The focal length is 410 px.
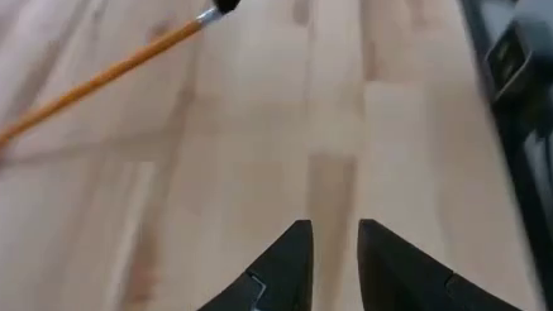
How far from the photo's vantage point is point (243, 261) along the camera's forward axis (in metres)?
0.234

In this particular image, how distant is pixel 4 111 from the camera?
28.5 centimetres

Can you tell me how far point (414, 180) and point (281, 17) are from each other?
0.183 m

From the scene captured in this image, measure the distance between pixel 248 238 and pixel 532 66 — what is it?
212 mm

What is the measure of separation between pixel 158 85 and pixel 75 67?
0.064m

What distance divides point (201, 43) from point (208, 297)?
0.656 ft

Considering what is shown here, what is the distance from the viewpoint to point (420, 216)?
25.4 cm

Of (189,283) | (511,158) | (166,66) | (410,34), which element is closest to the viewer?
(189,283)

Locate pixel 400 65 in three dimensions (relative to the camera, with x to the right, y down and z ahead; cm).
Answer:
(10.2, -7.4, 33.1)

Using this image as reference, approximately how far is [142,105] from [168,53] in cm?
5.4

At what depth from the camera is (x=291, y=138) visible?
284mm

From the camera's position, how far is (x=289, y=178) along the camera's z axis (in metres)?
0.266

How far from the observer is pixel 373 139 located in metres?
0.286

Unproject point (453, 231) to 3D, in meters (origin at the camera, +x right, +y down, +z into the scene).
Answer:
(0.112, 0.048, 0.249)

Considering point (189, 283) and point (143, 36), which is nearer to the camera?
point (189, 283)

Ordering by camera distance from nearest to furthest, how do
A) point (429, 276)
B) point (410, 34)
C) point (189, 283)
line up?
1. point (429, 276)
2. point (189, 283)
3. point (410, 34)

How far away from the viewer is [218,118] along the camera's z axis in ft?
0.954

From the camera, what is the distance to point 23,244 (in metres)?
0.234

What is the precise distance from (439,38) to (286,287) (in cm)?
34.2

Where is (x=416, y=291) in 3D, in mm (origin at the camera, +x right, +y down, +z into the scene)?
(23, 22, 65)

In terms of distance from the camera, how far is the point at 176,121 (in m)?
0.287

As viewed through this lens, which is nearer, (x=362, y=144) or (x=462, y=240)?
(x=462, y=240)

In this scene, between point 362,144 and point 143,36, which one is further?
point 143,36
